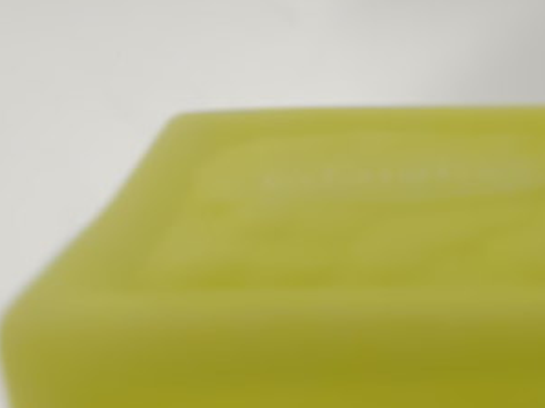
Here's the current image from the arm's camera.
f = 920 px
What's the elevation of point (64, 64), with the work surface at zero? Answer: ~0mm
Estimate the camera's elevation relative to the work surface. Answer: ~290mm
